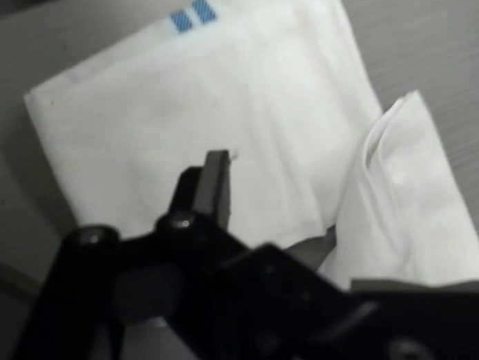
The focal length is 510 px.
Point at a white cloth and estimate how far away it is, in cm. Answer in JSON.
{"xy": [404, 227], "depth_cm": 31.8}
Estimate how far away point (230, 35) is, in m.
0.311
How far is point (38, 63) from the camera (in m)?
0.306
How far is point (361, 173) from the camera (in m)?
0.319
